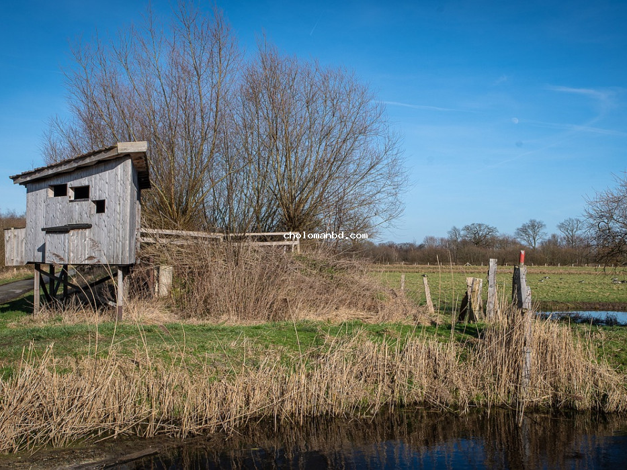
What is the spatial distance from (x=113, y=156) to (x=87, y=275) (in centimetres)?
1441

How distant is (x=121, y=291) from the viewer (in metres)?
14.3

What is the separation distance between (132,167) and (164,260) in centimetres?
303

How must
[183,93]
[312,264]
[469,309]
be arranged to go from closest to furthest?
[469,309]
[312,264]
[183,93]

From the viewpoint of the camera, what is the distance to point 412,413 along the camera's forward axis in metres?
8.42

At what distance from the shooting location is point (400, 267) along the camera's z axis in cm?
5158

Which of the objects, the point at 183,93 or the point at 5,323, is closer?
the point at 5,323

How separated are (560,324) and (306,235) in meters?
14.0

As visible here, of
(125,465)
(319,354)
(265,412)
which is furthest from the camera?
(319,354)

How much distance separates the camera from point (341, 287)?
54.8ft

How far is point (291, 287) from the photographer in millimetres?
15262

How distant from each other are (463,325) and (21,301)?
17.6 m

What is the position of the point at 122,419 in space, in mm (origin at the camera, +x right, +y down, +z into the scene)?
(-2708, 2629, 7366)

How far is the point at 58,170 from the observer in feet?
48.7

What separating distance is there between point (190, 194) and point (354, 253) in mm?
9375

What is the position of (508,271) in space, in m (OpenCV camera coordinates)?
(16.00, 3.00, 41.78)

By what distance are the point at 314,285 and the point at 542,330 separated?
820 cm

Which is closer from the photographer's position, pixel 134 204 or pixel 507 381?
pixel 507 381

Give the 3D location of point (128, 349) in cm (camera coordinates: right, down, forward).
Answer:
(-344, 213, 963)

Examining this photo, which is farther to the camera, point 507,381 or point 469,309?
point 469,309

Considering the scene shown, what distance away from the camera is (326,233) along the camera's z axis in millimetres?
24086

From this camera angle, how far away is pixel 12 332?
475 inches

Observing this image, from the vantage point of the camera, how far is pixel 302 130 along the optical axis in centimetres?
2486
